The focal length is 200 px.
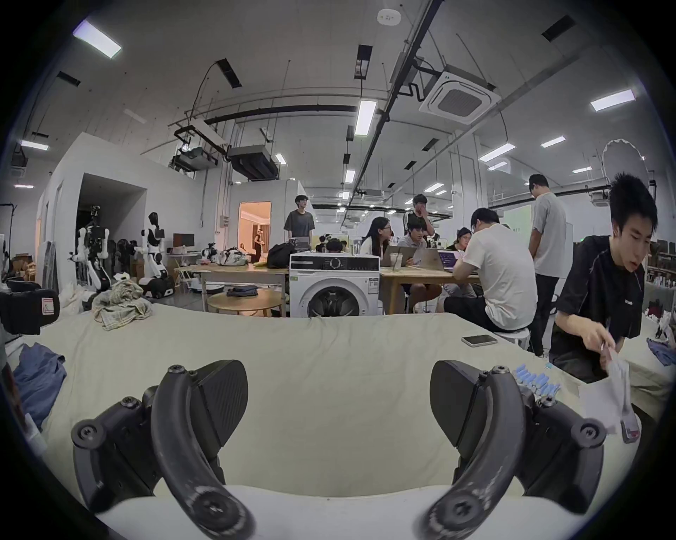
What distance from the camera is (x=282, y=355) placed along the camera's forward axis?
53.7cm

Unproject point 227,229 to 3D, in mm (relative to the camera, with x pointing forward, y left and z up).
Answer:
(5727, 3547, 1327)

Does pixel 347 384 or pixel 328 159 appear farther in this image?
pixel 328 159

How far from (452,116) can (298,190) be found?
191.73 inches

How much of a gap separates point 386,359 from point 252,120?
7166 mm

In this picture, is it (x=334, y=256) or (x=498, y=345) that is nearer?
(x=498, y=345)

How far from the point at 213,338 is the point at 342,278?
0.84 metres

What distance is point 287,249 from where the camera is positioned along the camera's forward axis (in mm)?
1488

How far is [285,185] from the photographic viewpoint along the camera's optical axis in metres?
5.84

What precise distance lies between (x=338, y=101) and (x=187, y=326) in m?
5.24

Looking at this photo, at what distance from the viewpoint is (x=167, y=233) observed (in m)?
3.83

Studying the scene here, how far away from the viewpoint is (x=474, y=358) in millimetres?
486

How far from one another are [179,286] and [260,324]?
430.1 centimetres

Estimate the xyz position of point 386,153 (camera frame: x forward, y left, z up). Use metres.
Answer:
(7.289, -2.036, 4.900)

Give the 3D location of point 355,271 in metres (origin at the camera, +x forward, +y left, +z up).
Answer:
(1.266, -0.108, -0.010)

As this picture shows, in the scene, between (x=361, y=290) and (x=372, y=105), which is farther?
(x=372, y=105)

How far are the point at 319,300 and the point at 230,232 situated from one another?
5.73 metres

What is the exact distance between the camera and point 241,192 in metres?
5.73

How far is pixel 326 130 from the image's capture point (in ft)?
19.36

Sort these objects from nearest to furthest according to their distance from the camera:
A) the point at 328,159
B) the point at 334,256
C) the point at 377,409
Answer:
the point at 377,409 → the point at 334,256 → the point at 328,159

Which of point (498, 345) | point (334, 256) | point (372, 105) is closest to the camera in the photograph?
point (498, 345)

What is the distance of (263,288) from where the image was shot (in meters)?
2.11

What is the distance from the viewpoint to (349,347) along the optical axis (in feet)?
2.00
